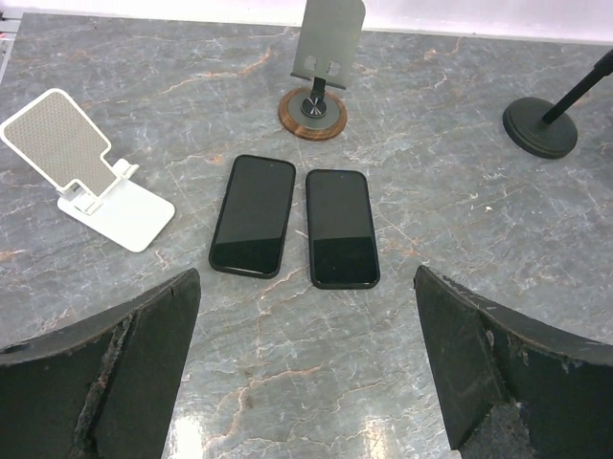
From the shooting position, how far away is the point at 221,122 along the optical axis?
0.48 m

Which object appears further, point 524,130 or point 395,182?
point 524,130

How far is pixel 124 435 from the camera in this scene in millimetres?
89

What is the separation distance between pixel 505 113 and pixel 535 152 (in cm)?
7.7

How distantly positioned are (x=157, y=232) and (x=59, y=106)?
14.3cm

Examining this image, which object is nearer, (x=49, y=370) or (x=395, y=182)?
(x=49, y=370)

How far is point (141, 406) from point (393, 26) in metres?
0.69

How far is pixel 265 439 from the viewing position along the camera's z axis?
1.073ft

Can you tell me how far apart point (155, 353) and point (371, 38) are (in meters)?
0.63

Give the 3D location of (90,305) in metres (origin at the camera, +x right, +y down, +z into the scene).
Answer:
(-0.213, 0.072, 0.357)

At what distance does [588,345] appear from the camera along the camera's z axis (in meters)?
0.08

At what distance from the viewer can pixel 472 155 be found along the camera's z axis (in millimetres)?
523

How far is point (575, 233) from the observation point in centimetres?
48.6

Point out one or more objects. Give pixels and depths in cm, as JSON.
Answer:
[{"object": "wooden disc", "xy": [314, 133], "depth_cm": 48.9}, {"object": "empty white folding stand", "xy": [91, 167], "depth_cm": 35.0}]

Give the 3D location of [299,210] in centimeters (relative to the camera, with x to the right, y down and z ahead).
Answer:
(-1.5, -2.3, 43.9)

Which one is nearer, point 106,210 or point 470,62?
point 106,210

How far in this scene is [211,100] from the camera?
0.50m

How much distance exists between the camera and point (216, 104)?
1.629ft
